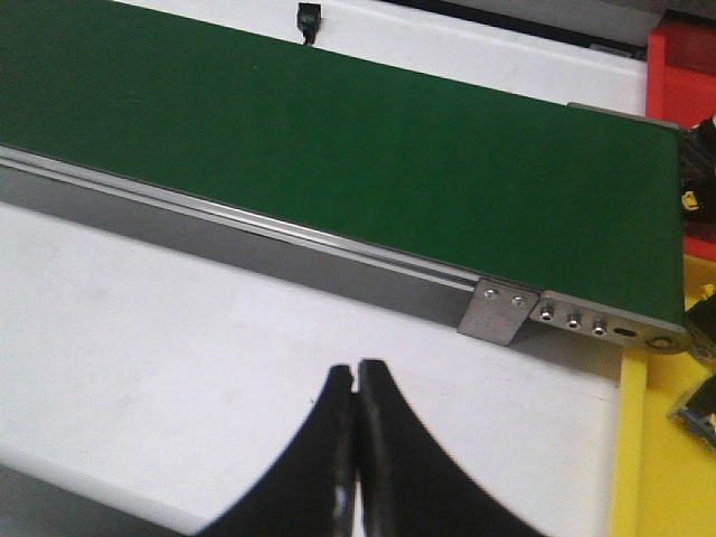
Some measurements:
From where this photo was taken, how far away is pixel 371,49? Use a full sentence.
From the lens, pixel 371,49 is about 50.6 cm away.

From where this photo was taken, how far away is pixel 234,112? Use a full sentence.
From the lens, pixel 234,112 is about 35.9 cm away.

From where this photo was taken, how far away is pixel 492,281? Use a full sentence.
From the lens, pixel 492,281 is about 30.3 cm away.

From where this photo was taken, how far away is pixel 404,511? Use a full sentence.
From the lens, pixel 404,511 is about 6.4 cm away.

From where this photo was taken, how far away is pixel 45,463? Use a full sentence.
From the lens, pixel 45,463 is about 30.9 cm away.

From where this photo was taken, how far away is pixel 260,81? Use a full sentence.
From the lens, pixel 260,81 is about 37.5 cm away.

